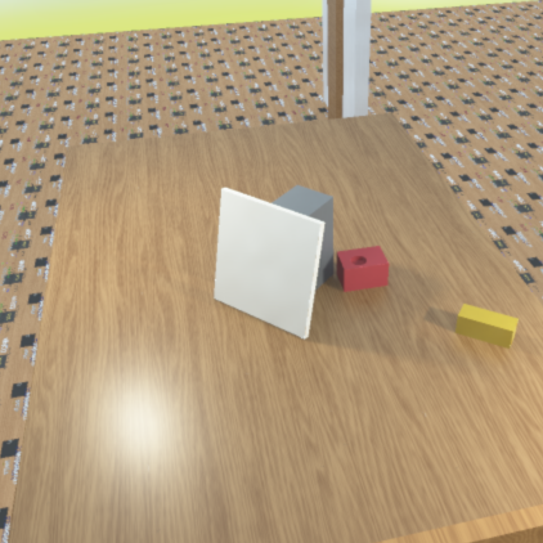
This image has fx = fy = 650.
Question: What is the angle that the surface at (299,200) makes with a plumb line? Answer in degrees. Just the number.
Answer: 90

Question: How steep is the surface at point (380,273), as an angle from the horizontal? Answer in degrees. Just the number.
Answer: 90

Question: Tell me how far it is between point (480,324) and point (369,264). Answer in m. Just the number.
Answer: 0.196

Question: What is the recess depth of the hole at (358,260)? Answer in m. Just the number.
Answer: 0.009

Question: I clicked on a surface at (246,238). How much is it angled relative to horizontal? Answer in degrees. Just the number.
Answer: 75

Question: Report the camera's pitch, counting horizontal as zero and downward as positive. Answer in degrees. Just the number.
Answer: 36

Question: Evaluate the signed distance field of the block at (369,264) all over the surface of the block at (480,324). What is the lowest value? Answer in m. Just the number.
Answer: 0.135

